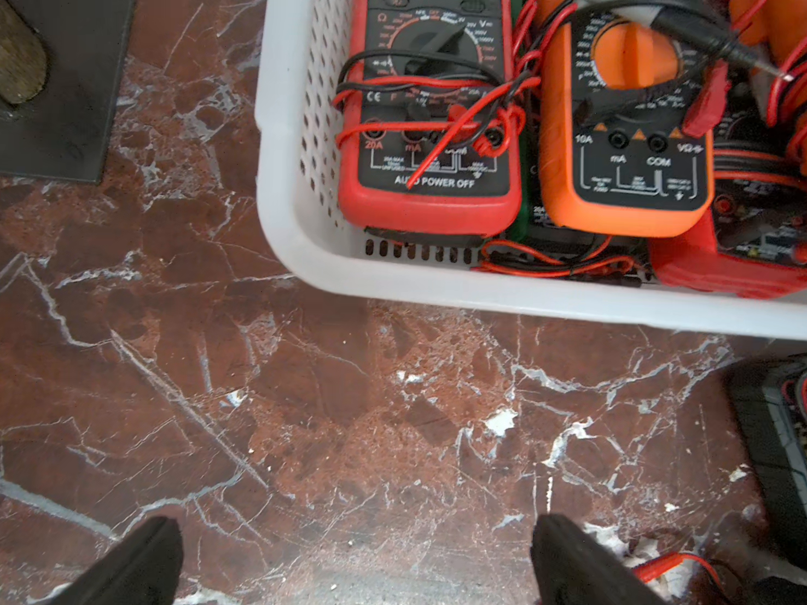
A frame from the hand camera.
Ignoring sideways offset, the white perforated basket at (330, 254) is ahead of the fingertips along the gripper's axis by 7.7 cm.
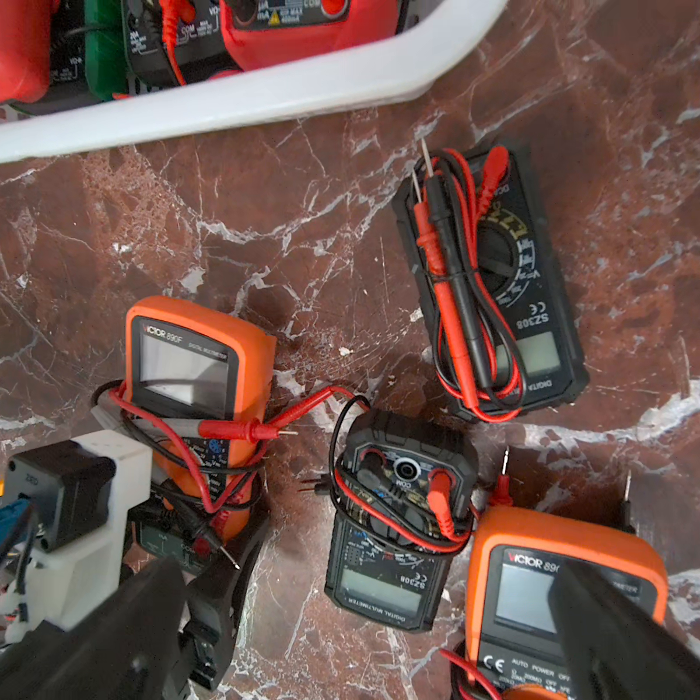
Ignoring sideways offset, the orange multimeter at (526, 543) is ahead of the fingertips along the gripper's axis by 6.3 cm.
